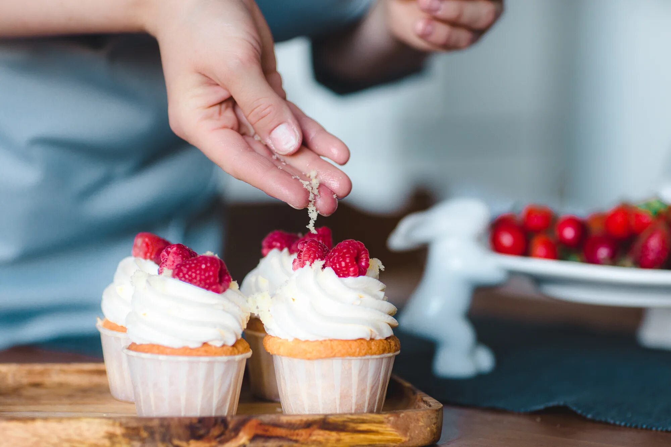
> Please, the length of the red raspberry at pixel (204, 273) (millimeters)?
About 29 mm.
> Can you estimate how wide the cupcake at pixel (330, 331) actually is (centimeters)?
I'd say 6.3 cm.
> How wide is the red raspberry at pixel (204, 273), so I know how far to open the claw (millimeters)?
Around 17 mm, I'd say.
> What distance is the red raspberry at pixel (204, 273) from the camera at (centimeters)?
Approximately 51.0 cm.
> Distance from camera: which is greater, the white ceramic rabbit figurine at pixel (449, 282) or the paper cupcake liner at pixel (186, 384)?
The white ceramic rabbit figurine sits farther back.
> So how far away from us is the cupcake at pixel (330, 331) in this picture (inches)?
Around 19.9 in.
